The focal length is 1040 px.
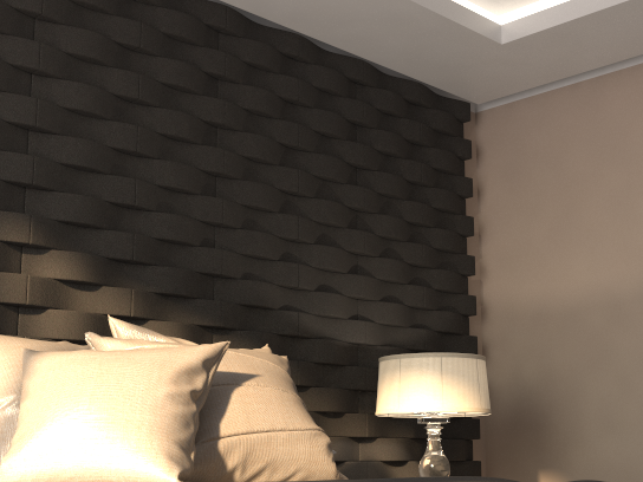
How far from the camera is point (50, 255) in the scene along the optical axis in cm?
349

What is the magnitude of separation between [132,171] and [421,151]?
1.68m

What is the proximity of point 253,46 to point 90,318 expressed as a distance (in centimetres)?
138

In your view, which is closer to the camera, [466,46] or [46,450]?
[46,450]

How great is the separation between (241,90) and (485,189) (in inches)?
65.4

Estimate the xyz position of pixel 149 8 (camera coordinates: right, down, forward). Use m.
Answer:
(-0.64, -0.87, 3.96)

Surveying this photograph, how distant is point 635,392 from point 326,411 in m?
1.40

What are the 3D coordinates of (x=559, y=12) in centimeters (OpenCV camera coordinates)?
(101, -97, 437)

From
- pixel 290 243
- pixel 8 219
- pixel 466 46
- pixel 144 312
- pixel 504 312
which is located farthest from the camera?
pixel 504 312

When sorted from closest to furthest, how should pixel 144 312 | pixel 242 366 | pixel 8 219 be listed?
pixel 242 366, pixel 8 219, pixel 144 312

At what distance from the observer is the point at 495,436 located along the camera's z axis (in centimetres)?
507

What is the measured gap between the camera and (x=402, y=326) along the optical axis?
4.69 m

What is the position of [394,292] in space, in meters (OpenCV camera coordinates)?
(0.33, 0.23, 4.71)

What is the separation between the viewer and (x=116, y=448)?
227 cm

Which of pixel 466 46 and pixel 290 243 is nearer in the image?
pixel 290 243

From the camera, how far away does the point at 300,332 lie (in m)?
4.21

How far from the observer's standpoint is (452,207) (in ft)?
16.6

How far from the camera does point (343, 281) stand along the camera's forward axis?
4.46 metres

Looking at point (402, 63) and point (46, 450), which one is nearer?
point (46, 450)

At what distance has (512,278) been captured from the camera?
5.14m

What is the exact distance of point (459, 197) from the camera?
515 centimetres

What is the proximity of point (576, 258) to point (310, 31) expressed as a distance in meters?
1.64

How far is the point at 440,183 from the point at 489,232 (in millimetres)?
419
